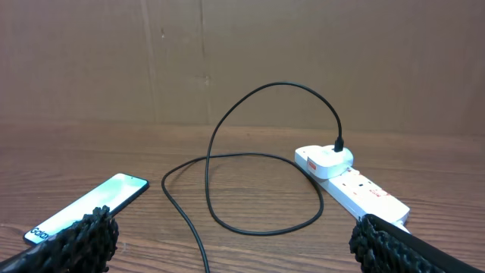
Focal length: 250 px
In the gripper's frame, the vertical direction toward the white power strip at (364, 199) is down.
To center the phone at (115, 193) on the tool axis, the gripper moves 20.0 cm to the left and 17.4 cm down.
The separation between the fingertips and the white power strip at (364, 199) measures 30.5 cm.
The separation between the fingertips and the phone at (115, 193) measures 35.9 cm.
